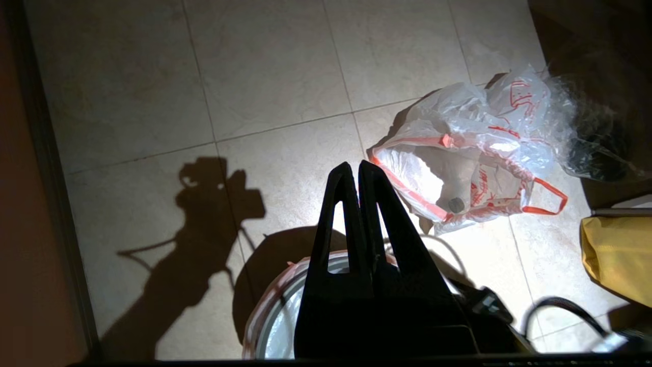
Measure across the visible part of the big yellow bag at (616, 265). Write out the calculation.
True span ≈ 15.2 cm
Edges: (616, 217), (616, 292)
Apparent span = 292 − 217 = 75 px
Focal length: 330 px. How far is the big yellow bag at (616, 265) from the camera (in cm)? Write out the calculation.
Distance = focal length × true span / apparent span = 330 × 15.2 / 75 = 66.9 cm
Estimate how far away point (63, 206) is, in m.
0.658
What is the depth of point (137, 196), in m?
0.681
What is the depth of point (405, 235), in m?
0.091
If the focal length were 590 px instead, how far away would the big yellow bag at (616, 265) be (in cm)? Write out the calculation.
Distance = focal length × true span / apparent span = 590 × 15.2 / 75 = 119.6 cm
